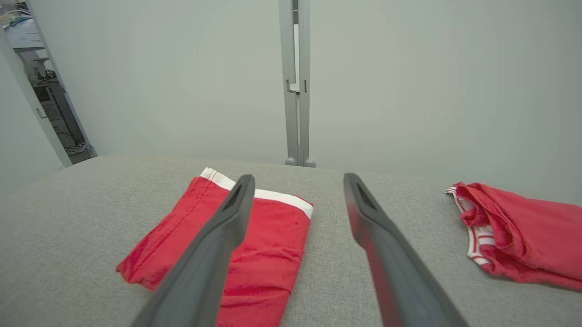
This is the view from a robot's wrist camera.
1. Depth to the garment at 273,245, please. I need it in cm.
24.5
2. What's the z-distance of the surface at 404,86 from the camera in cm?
60.1
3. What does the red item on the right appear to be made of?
Fabric
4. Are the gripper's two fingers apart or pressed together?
Apart
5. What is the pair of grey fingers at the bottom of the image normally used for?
They are normally used for grasping and holding objects.
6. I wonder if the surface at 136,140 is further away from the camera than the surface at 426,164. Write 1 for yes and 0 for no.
1
